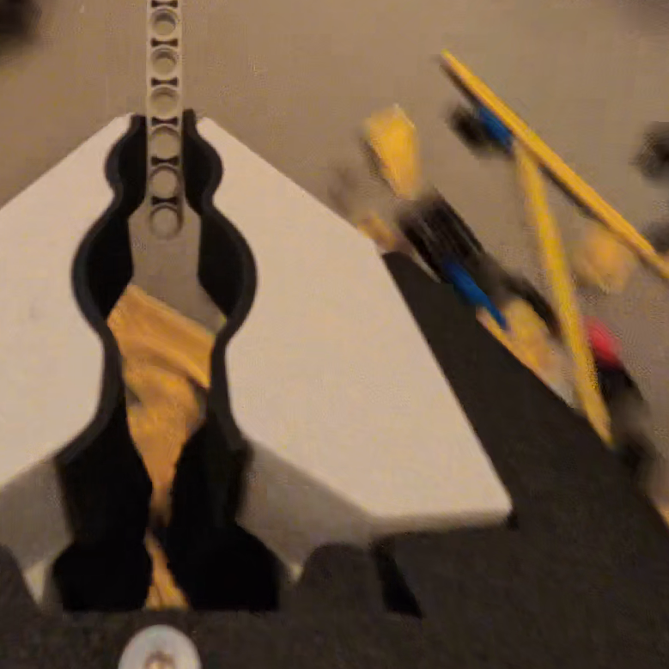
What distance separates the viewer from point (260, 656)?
0.056 meters

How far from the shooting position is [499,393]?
84 millimetres

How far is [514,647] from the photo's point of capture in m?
0.065

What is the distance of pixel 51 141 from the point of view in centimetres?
20.6

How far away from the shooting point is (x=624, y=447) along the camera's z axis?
22.8cm

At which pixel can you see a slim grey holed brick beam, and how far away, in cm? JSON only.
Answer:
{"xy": [164, 48], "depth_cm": 12.9}

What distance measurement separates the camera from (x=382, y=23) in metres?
0.219
